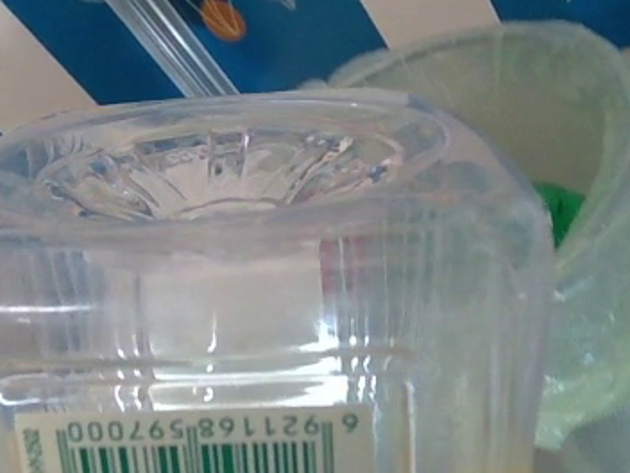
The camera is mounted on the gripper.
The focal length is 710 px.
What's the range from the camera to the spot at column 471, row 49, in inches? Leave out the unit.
17.9
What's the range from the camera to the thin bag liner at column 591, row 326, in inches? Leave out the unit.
10.9
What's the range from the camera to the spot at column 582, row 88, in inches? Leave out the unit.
15.3
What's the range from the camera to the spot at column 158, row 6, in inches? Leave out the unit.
32.2
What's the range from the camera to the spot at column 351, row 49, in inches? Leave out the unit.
29.6
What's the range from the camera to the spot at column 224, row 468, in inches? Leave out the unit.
2.4
